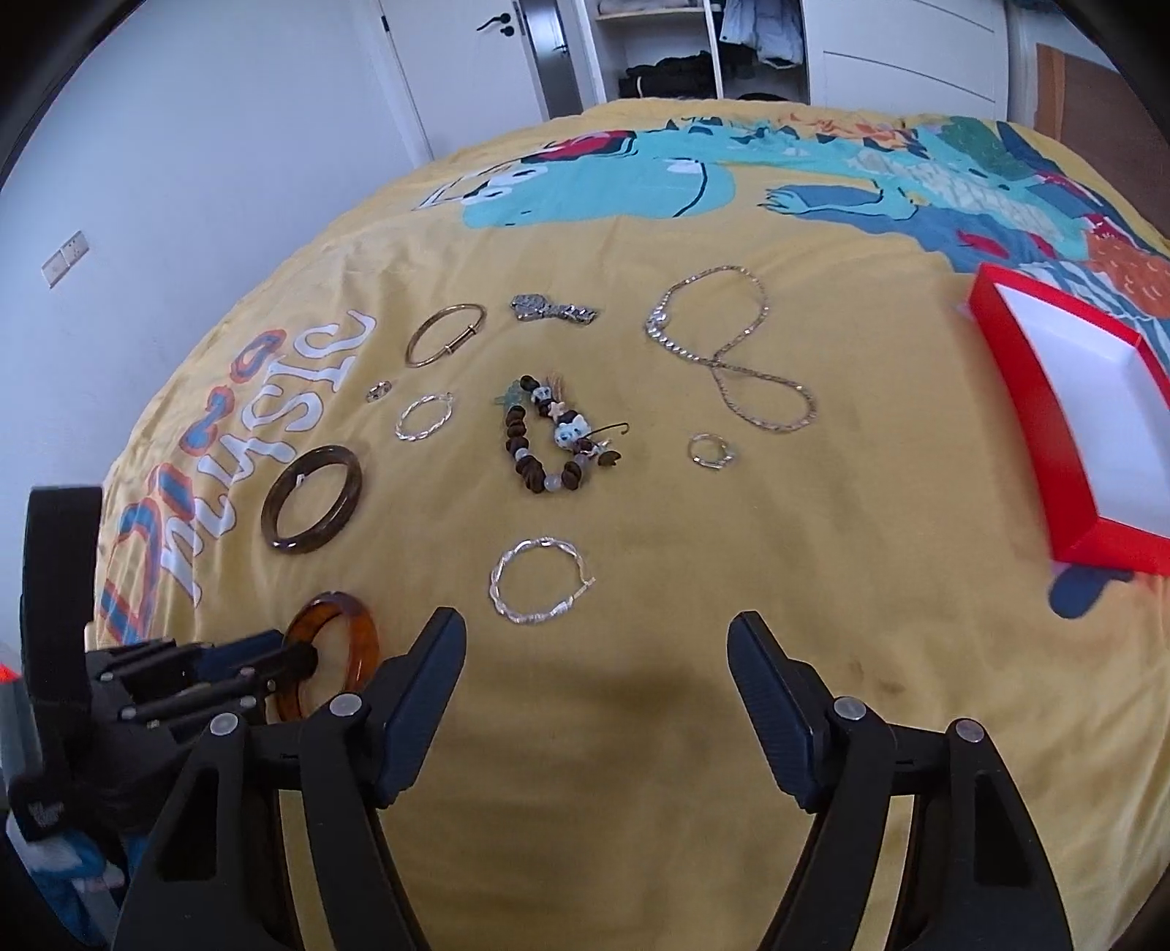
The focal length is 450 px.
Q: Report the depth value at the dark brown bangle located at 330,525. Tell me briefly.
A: 203 mm.
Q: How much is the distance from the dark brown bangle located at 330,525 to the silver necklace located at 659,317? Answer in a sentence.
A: The distance is about 217 mm.
